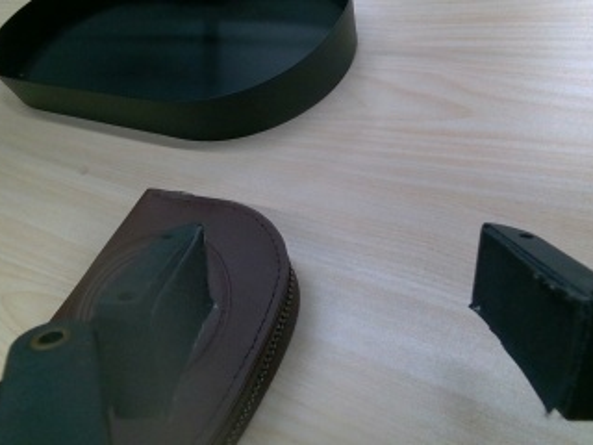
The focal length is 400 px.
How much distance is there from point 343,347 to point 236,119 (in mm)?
133

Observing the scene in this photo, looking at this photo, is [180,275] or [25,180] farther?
[25,180]

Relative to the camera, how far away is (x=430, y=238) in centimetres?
16.7

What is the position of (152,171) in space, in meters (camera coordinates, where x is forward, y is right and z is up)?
(0.231, -0.082, 0.029)

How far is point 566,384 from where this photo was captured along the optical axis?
0.070m

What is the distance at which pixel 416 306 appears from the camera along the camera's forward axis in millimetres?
152

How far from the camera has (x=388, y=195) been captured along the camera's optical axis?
18.3cm

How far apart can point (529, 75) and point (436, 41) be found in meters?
0.058

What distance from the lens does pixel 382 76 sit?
9.03 inches

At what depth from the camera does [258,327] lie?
136mm

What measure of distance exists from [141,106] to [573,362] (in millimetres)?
229

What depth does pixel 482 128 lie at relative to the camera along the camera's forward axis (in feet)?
0.628

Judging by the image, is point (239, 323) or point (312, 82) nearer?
point (239, 323)

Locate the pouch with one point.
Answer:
[193, 306]

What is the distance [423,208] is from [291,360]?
0.085 meters

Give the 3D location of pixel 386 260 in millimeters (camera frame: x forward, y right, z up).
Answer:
(166, 37, -16)

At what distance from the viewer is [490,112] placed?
0.196 metres

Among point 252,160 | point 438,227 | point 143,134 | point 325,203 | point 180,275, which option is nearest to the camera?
point 180,275
